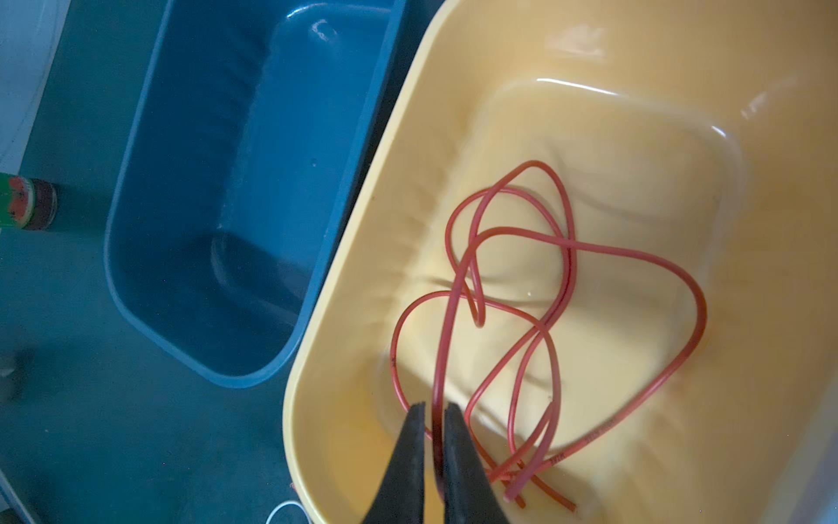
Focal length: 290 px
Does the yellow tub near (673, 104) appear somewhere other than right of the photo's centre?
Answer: no
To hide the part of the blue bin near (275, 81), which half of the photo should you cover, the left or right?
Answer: left
